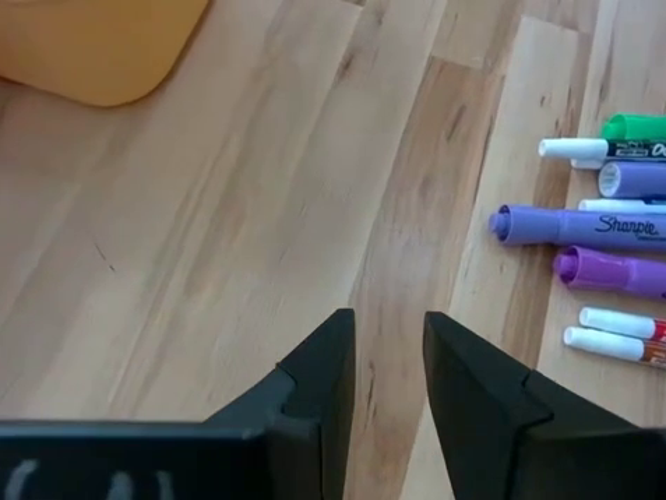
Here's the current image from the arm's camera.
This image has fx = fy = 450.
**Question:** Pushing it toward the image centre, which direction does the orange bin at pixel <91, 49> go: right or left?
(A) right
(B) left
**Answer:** (A)

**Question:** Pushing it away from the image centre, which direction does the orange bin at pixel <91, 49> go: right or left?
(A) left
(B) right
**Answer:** (A)

